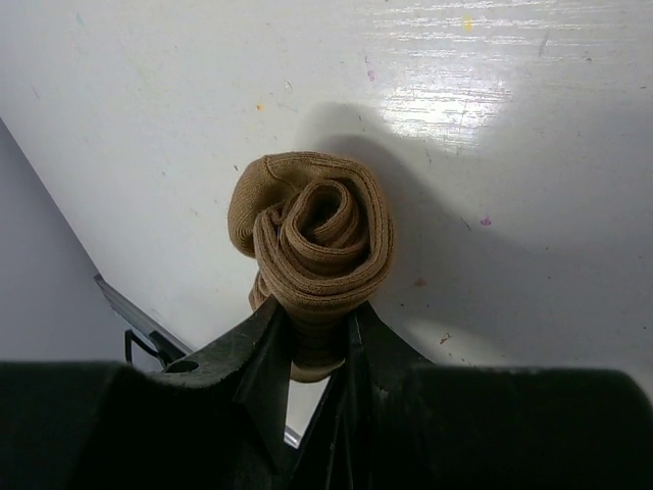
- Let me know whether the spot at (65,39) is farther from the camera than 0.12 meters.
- Yep
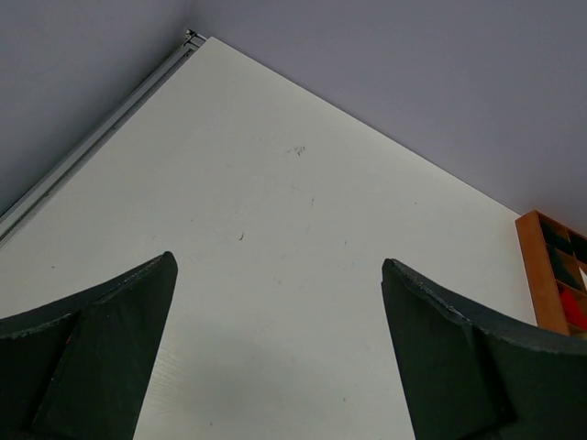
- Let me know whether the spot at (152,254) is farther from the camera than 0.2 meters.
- Yep
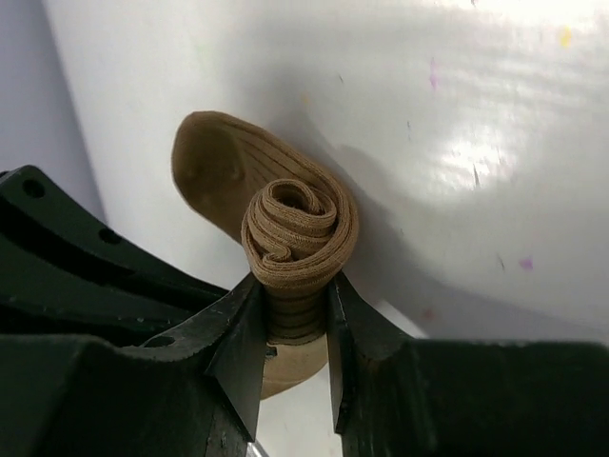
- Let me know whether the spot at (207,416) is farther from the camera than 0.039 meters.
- Yep
